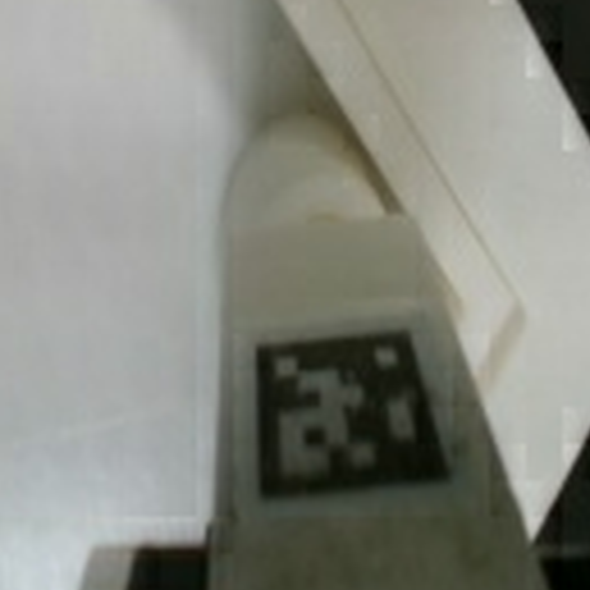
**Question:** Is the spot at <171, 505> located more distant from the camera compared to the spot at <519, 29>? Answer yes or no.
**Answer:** Yes

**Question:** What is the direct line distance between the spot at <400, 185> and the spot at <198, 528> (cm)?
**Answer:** 6.5cm

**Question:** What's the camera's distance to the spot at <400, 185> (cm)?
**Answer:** 12.0cm

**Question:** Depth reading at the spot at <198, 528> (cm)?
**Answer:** 15.7cm

